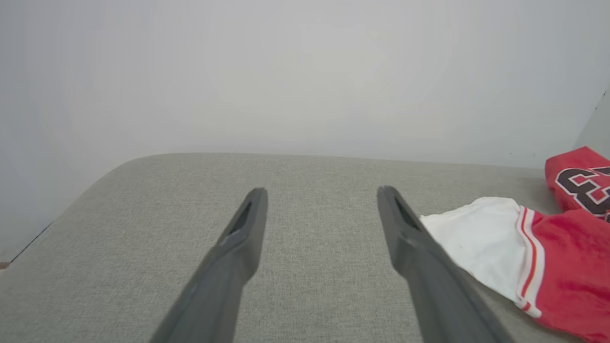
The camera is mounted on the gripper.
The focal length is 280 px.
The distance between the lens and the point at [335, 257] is 28 cm.
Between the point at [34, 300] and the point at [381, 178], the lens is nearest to the point at [34, 300].
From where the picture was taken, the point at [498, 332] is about 5 cm away.
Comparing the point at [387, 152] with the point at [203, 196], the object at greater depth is the point at [387, 152].
